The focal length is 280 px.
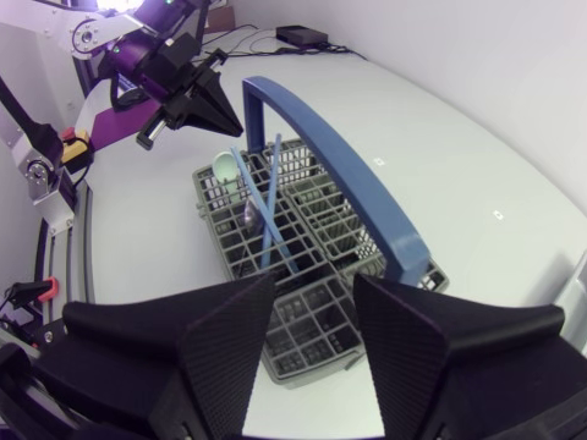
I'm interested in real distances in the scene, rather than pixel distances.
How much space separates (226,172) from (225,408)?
22.4 cm

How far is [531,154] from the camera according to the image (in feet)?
1.55

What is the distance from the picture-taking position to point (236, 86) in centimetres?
68.5

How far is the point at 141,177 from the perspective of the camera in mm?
455

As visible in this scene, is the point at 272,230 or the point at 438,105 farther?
the point at 438,105

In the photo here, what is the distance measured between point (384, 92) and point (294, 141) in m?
0.50

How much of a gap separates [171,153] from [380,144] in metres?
0.41

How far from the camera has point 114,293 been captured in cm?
31.1

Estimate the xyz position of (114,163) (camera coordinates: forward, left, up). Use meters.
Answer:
(0.489, 0.379, 0.113)

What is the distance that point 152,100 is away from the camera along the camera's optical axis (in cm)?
66.2

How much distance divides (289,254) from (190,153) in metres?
0.37

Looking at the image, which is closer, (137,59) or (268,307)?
(268,307)

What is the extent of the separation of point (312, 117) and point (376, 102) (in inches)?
21.65

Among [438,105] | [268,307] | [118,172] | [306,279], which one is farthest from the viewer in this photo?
[438,105]

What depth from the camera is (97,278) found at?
12.77 inches

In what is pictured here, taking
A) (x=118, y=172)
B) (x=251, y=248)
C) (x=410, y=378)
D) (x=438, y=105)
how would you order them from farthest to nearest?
(x=438, y=105)
(x=118, y=172)
(x=251, y=248)
(x=410, y=378)

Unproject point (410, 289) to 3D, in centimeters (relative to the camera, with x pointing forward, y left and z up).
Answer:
(9.2, -4.2, -2.5)

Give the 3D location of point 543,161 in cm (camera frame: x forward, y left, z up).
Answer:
(44.8, -58.7, 13.1)

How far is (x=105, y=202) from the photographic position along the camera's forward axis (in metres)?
0.42

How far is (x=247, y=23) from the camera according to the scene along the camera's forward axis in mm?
1599

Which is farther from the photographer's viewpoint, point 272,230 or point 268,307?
point 272,230

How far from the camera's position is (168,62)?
0.23 meters

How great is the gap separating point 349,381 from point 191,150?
1.514ft
